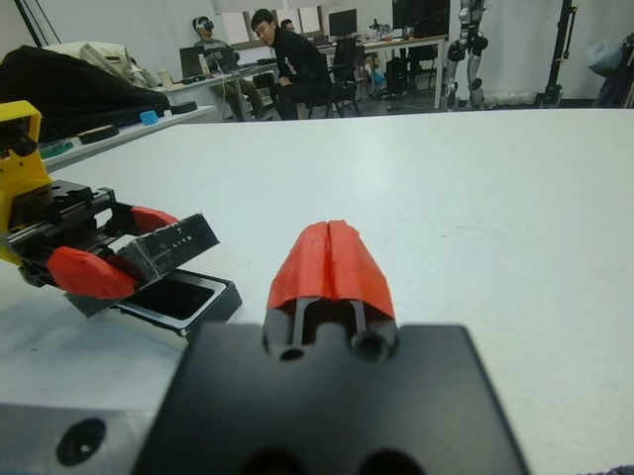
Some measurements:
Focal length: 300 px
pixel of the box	x=213, y=310
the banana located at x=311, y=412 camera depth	Not visible.
